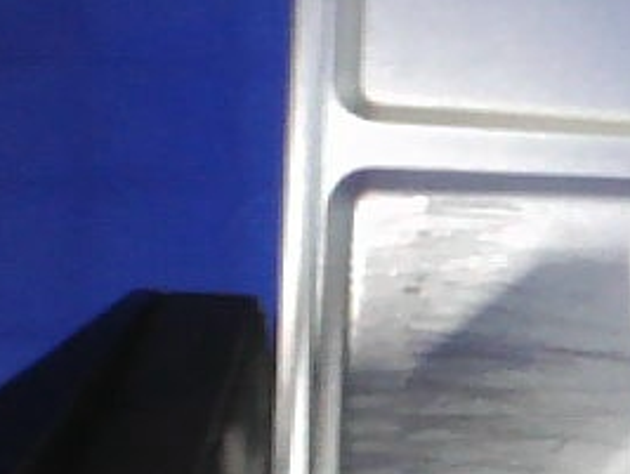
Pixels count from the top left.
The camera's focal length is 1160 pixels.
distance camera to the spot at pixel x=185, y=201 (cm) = 28
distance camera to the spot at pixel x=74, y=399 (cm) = 10
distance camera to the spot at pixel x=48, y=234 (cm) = 27
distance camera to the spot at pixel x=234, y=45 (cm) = 28
